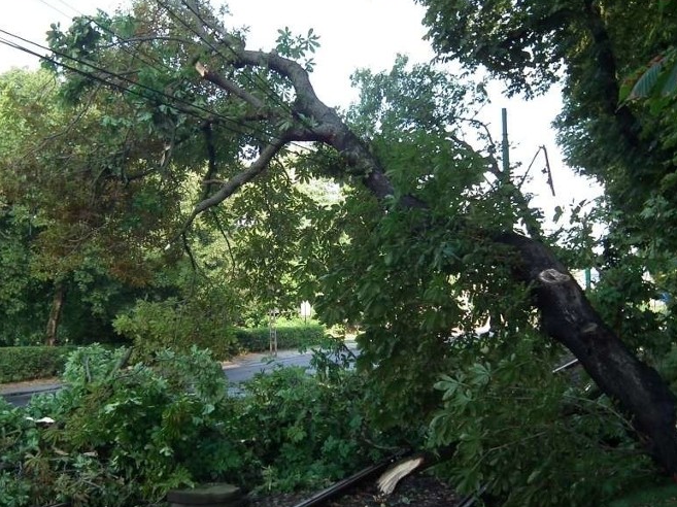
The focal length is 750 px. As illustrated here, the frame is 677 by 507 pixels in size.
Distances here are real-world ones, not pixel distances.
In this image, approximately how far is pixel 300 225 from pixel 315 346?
2905 mm

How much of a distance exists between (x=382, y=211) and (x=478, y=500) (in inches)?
133

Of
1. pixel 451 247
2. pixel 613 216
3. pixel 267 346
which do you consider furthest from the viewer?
pixel 267 346

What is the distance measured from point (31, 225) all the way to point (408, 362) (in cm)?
2289

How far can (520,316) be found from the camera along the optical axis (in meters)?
7.97

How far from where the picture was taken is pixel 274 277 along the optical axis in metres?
12.4

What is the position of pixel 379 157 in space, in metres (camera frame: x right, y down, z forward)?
(0.55, -1.30, 10.20)

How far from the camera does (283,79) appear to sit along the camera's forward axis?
12774 millimetres

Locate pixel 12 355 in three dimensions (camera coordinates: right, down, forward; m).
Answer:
(-11.68, 3.64, 26.59)

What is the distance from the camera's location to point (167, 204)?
1283 centimetres

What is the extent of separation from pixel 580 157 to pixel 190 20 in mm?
9880

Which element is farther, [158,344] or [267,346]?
[267,346]

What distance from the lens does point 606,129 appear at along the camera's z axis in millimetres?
13430

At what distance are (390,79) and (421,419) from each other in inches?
742

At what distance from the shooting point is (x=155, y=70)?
1104cm

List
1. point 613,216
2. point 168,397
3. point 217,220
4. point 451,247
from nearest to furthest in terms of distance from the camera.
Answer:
1. point 451,247
2. point 168,397
3. point 613,216
4. point 217,220

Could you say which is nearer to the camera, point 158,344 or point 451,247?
point 451,247

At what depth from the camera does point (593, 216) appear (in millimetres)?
8851

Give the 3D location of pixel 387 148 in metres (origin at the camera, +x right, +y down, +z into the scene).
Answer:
(0.65, -1.37, 9.96)

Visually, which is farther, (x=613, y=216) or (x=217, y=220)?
(x=217, y=220)

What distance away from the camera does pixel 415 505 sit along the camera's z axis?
345 inches

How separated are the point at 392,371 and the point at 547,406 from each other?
218 cm

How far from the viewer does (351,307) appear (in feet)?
27.5
